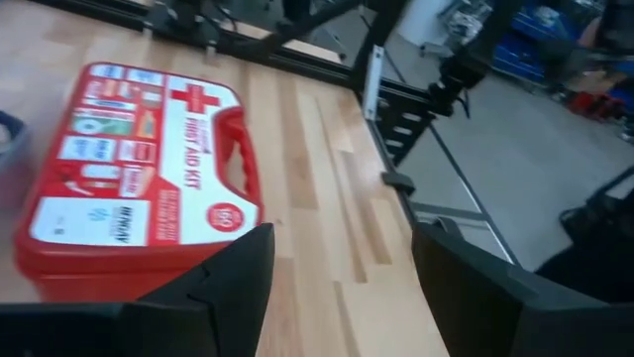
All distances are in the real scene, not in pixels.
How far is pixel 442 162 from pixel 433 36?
227.3 cm

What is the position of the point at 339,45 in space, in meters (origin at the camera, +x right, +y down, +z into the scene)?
(0.196, -1.312, 3.081)

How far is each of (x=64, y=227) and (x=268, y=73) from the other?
49.7cm

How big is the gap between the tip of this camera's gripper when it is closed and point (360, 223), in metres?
0.33

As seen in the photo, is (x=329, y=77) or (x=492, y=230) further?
(x=492, y=230)

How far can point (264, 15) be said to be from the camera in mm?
3017

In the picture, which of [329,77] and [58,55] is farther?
[329,77]

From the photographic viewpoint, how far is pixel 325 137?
0.55 m

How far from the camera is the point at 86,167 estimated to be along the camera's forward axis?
0.799 feet

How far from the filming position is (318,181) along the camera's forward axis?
0.46 meters

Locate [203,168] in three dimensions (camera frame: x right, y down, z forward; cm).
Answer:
(-10.3, -1.2, 28.8)

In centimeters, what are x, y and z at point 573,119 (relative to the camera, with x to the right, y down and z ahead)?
(377.0, -92.0, 470.7)

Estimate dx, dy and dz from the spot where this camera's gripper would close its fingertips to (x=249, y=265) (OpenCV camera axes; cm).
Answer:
(-2.7, 0.1, -3.3)

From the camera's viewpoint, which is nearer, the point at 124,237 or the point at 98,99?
the point at 124,237

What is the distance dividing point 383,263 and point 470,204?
1.97 m

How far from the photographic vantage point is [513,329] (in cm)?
6.1

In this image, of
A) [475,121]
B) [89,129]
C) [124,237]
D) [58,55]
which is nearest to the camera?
[124,237]

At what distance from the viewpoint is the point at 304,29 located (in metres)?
0.62

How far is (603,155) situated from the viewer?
4.04 m

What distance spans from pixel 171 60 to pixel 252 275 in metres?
0.57

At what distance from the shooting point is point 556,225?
2.37 metres

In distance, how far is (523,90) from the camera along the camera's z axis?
481.6 cm

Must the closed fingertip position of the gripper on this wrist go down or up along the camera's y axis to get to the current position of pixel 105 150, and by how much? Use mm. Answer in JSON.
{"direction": "up", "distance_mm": 45}

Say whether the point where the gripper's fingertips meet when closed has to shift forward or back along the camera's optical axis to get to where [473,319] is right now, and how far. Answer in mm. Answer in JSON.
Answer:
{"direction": "back", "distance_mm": 36}

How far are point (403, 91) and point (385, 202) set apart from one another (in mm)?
400

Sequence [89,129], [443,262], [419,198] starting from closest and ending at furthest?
[443,262], [89,129], [419,198]

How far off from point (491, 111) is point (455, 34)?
1016mm
